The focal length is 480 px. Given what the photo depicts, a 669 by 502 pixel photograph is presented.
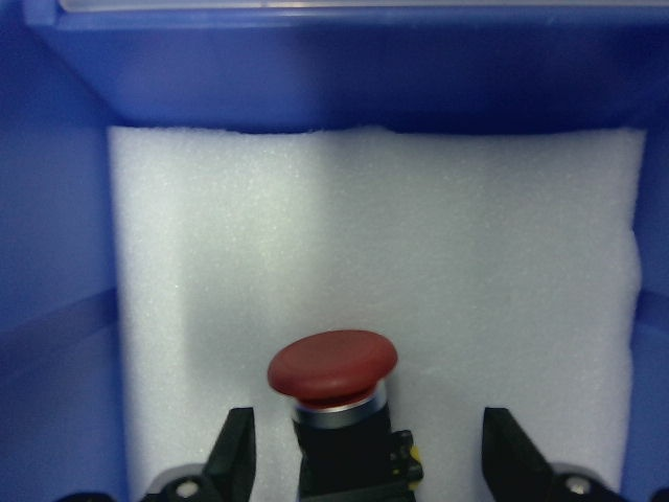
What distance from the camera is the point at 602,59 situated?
0.421 ft

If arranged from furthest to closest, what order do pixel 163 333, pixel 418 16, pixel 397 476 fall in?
pixel 163 333, pixel 397 476, pixel 418 16

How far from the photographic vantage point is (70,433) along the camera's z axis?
137mm

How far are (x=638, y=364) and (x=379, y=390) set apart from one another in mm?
88

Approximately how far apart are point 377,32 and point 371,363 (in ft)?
0.281

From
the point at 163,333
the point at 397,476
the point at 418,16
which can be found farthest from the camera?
the point at 163,333

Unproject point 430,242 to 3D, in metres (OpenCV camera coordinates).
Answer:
(0.030, -0.004, 0.158)

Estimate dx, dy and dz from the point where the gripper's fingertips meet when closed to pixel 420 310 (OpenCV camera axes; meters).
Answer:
(0.015, -0.038, 0.001)

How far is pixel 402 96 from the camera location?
0.144 meters

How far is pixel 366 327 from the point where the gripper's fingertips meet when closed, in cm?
3.3

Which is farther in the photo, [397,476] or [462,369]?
[462,369]

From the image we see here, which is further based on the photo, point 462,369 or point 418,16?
point 462,369

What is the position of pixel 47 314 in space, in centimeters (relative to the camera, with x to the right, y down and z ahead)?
(-7.6, 1.6, 12.8)

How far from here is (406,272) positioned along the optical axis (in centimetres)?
16.0

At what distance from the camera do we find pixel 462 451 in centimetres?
16.7

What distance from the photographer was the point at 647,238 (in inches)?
5.96

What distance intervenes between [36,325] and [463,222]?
4.96 inches

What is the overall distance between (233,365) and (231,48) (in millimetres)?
99

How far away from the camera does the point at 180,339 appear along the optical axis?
0.162 meters

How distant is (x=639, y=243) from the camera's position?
0.155 meters

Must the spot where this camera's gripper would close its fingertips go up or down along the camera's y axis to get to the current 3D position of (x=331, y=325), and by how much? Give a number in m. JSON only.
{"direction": "up", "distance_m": 0.033}

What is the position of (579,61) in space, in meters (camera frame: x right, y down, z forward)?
(0.065, -0.051, 0.129)

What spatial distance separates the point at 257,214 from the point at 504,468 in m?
0.104

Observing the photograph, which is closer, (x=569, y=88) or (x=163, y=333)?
(x=569, y=88)

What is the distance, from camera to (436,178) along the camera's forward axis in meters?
0.156

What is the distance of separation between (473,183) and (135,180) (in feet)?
0.356

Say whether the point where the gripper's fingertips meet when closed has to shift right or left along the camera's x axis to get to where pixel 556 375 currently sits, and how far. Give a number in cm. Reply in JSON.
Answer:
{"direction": "right", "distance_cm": 6.1}
